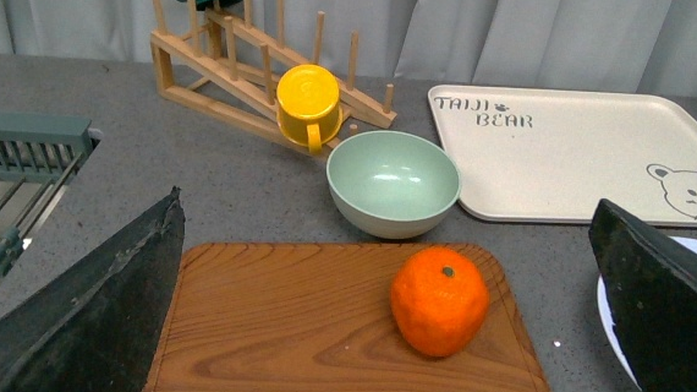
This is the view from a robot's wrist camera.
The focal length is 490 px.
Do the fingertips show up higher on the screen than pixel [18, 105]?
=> No.
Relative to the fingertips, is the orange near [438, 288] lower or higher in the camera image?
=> Lower.
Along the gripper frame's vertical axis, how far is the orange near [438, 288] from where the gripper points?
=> 21.4 cm down.
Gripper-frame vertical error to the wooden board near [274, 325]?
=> 27.3 cm down.
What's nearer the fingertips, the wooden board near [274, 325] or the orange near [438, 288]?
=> The orange.
